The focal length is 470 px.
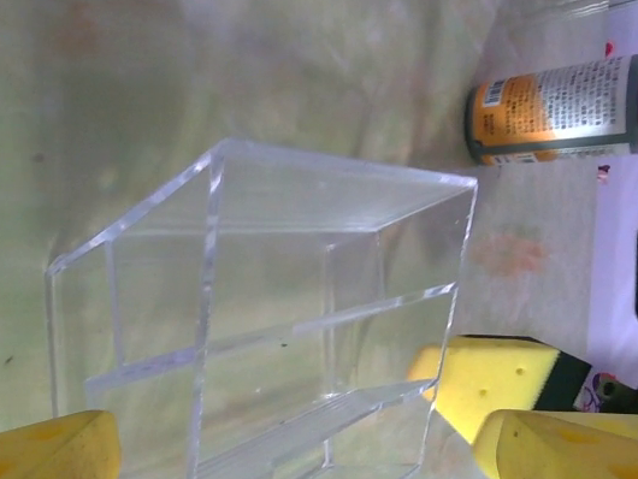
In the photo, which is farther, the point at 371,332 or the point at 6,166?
the point at 371,332

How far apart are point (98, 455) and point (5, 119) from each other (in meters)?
0.076

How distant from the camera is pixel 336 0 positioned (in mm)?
196

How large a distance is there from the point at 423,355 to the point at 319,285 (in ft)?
0.176

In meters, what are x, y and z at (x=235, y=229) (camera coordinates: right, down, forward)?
(-0.027, -0.003, 0.152)

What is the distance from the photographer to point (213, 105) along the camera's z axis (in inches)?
5.86

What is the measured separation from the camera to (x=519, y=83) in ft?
0.927

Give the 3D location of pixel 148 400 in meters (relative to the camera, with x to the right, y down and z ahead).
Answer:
(-0.049, 0.046, 0.132)

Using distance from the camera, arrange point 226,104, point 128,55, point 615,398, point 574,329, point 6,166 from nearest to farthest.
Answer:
1. point 6,166
2. point 128,55
3. point 226,104
4. point 615,398
5. point 574,329

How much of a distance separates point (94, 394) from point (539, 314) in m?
0.423

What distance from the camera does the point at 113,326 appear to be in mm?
124

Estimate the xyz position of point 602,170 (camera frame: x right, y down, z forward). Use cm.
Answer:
(39.9, -9.7, 68.0)

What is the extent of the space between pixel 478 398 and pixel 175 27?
0.578 ft

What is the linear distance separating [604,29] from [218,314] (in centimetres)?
70.1

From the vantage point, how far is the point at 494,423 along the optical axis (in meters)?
0.120

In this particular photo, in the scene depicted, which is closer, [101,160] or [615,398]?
[101,160]

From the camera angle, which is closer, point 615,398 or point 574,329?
point 615,398

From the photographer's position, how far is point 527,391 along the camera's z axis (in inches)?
7.71

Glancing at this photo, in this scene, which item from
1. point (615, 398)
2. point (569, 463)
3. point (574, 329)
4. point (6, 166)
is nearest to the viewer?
point (569, 463)

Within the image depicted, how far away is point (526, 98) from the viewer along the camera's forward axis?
0.902 ft

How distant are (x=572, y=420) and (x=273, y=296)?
0.098 m

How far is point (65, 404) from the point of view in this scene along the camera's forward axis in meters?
0.114

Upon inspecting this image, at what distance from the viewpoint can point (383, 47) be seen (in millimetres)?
224
